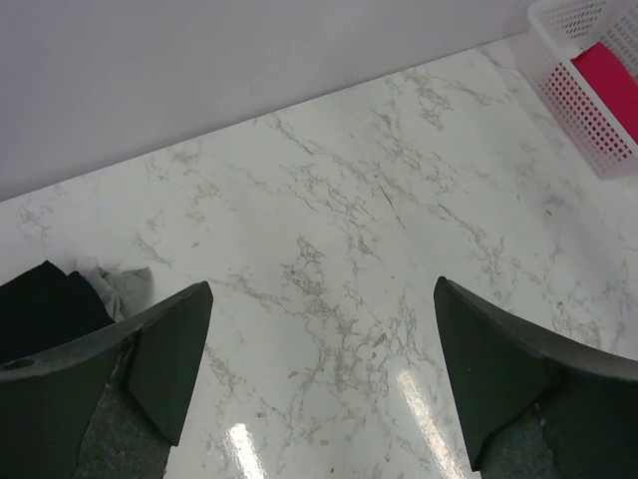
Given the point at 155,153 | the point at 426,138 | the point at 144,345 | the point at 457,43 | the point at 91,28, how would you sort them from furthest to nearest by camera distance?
the point at 457,43 → the point at 426,138 → the point at 155,153 → the point at 91,28 → the point at 144,345

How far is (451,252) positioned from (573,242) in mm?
209

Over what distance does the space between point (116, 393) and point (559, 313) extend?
639mm

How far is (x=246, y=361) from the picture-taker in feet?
1.696

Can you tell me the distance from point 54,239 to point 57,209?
48 millimetres

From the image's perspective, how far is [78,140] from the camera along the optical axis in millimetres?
532

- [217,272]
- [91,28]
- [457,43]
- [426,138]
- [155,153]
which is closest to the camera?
[91,28]

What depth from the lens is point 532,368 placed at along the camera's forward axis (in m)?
0.079

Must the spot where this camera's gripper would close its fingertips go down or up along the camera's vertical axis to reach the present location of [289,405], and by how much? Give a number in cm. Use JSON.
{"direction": "down", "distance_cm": 19.4}

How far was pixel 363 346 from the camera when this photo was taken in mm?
537

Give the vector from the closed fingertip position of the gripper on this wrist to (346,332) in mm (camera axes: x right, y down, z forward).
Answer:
(32, 108, 392)

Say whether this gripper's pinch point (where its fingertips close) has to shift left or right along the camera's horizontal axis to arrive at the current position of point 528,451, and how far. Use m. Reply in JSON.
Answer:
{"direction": "right", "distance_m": 0.044}

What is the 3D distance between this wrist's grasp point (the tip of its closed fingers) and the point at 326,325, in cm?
40.5

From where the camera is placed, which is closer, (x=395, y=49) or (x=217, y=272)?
(x=217, y=272)

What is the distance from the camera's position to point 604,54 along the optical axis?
0.627 meters

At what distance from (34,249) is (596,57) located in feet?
2.975

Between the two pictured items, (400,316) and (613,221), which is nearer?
(400,316)

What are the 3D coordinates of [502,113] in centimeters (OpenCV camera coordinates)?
(31.9, -22.8, 69.5)

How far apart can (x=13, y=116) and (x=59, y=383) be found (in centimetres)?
53.7

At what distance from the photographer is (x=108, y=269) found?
21.25 inches

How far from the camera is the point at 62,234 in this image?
0.551 metres

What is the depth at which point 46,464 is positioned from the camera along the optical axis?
2.58 inches

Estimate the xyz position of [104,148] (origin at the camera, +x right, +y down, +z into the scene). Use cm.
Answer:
(-32.2, -13.5, 56.6)

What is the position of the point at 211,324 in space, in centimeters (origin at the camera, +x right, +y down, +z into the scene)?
(-15.3, 11.4, 52.8)

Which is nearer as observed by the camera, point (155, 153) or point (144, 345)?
point (144, 345)

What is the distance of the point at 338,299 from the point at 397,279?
0.092 metres

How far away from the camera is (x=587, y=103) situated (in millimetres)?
612
